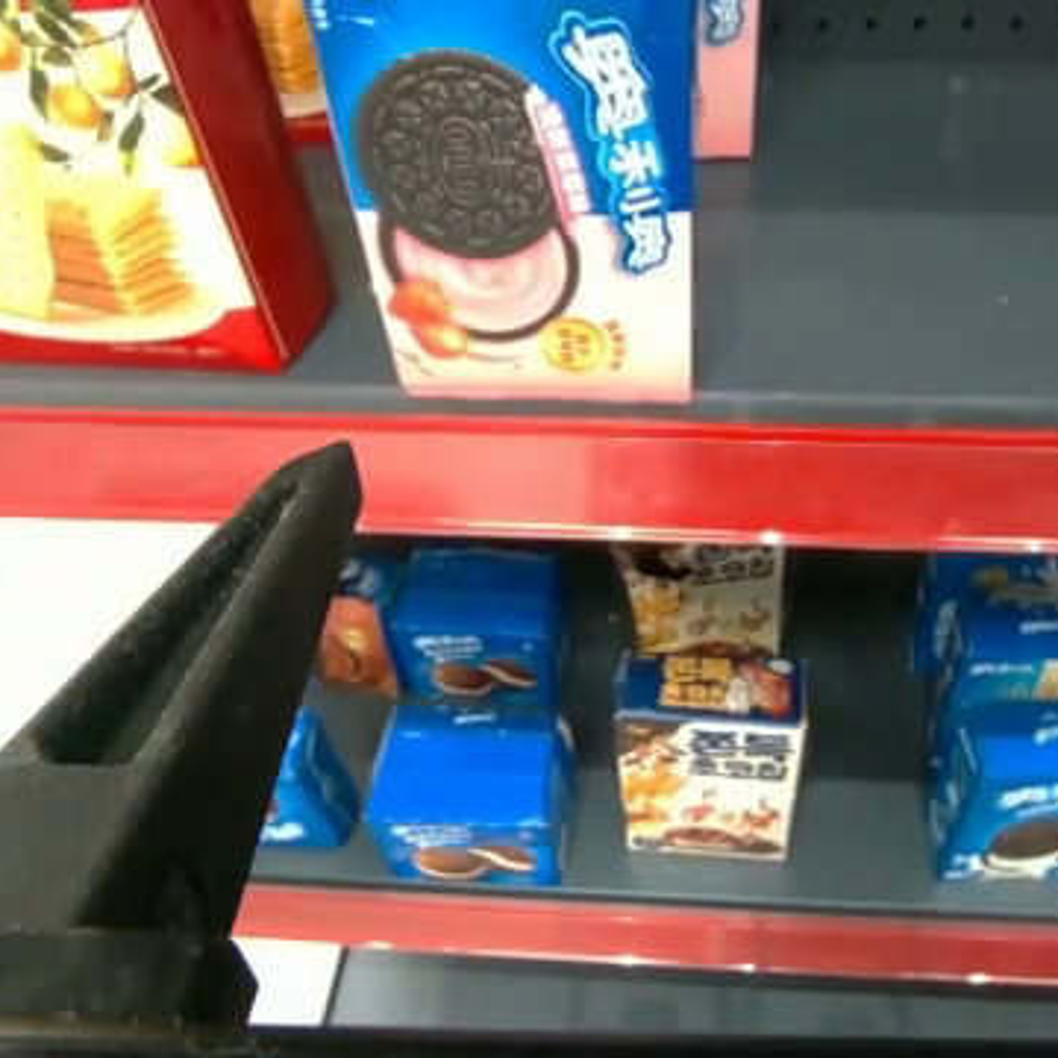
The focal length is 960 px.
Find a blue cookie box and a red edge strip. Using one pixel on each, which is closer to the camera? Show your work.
Blue cookie box: pixel (483, 601), depth ≈ 63.8 cm
Red edge strip: pixel (489, 474), depth ≈ 23.0 cm
Comparison: 23.0 < 63.8
Closer to the camera: red edge strip
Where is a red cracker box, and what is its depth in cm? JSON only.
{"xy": [13, 180], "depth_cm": 19.4}
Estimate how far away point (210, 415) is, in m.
0.22
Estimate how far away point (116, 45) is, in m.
0.18
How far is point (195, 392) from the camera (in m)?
0.22
